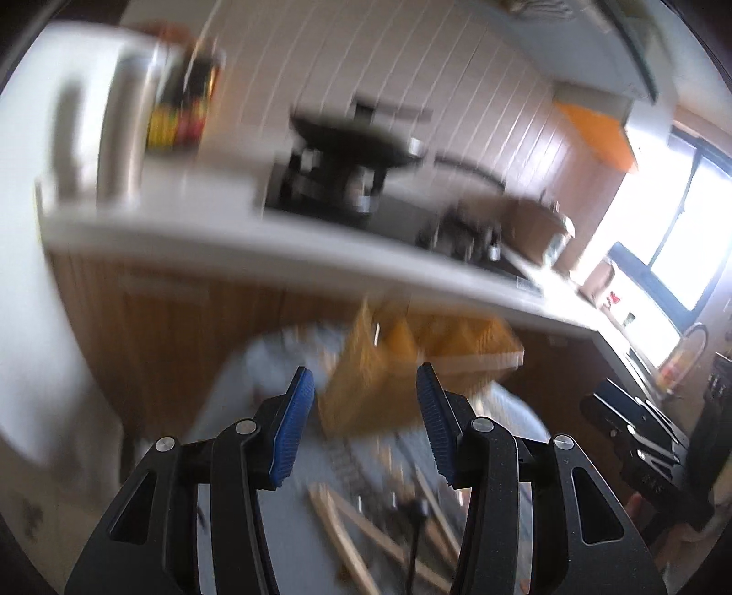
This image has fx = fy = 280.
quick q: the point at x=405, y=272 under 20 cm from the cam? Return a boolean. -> false
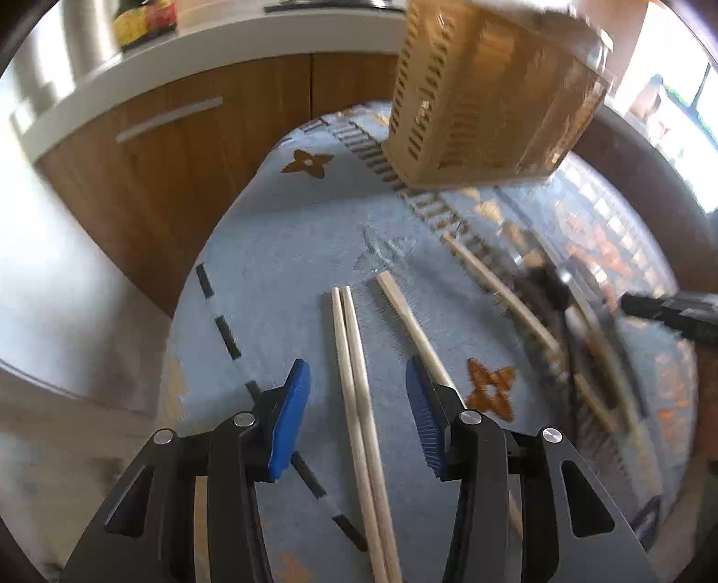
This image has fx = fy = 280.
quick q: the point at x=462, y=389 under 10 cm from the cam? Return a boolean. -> false
